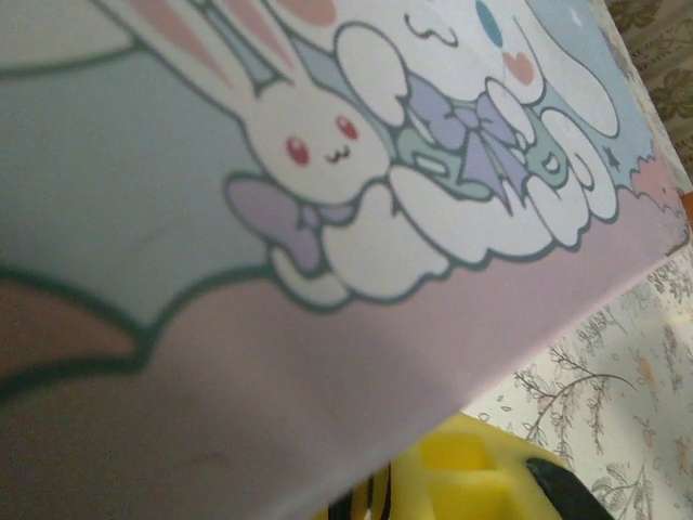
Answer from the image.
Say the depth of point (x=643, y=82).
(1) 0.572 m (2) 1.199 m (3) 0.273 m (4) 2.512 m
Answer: (1) 0.572 m
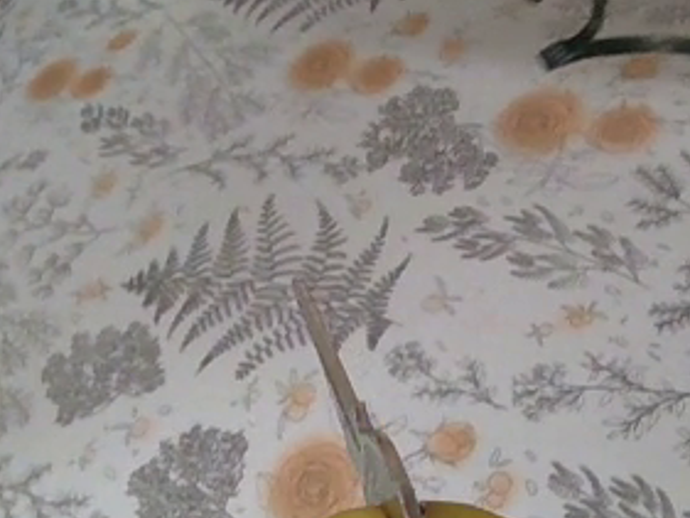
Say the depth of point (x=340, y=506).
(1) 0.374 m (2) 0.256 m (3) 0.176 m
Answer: (1) 0.374 m
